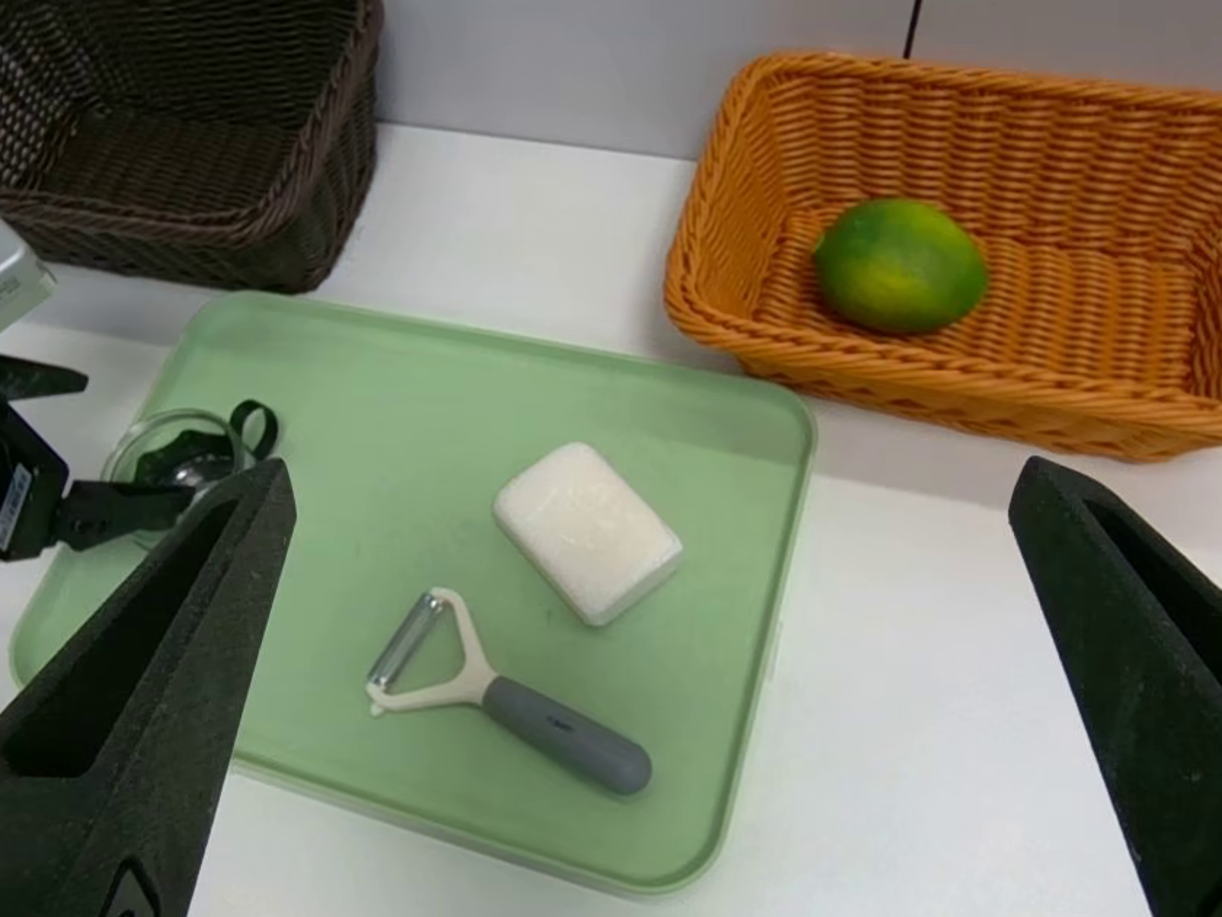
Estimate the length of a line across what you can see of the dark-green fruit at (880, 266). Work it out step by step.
True span ≈ 8.3 cm
Edges: (813, 266), (987, 266)
Span in the image = 987 − 813 = 174 px
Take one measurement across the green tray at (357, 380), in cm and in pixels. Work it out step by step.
True span ≈ 27.5 cm
Edges: (390, 819), (494, 333)
Span in the image = √((494 − 390)² + (819 − 333)²) = 497 px
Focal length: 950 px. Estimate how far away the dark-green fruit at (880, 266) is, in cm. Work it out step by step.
Distance from the camera = focal length × true span ÷ span in the image = 950 × 8.3 ÷ 174 = 45.3 cm
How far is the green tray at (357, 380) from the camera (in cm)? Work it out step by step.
Distance from the camera = focal length × true span ÷ span in the image = 950 × 27.5 ÷ 497 = 52.6 cm
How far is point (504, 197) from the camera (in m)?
0.61
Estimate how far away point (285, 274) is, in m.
0.56
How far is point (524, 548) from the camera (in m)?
0.47
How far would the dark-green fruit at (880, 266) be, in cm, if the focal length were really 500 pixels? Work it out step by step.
Distance from the camera = focal length × true span ÷ span in the image = 500 × 8.3 ÷ 174 = 23.9 cm
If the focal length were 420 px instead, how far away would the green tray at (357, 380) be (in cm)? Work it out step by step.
Distance from the camera = focal length × true span ÷ span in the image = 420 × 27.5 ÷ 497 = 23.2 cm
